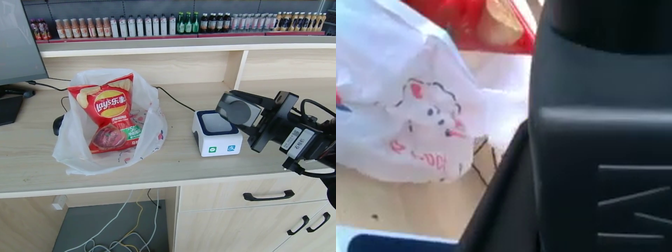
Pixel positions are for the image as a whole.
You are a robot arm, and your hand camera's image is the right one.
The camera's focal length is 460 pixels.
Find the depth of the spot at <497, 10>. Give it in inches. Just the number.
15

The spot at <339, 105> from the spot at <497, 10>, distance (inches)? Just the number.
6

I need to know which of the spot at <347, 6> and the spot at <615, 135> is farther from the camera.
spot at <347, 6>

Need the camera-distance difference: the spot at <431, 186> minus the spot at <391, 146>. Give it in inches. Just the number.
4

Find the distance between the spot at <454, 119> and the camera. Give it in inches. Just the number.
13

